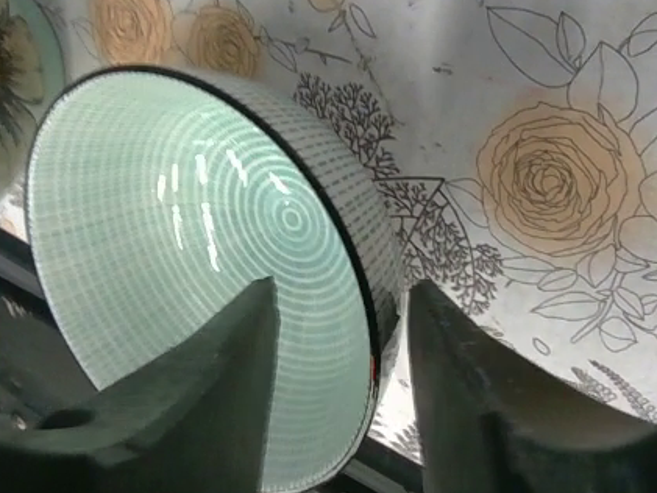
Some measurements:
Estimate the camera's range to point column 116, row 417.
7.7 centimetres
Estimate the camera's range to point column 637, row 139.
14.8 centimetres
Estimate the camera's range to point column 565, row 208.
16.3 centimetres
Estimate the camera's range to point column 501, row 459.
6.2 centimetres
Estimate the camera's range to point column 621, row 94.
14.6 centimetres
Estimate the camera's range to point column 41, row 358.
33.8 centimetres
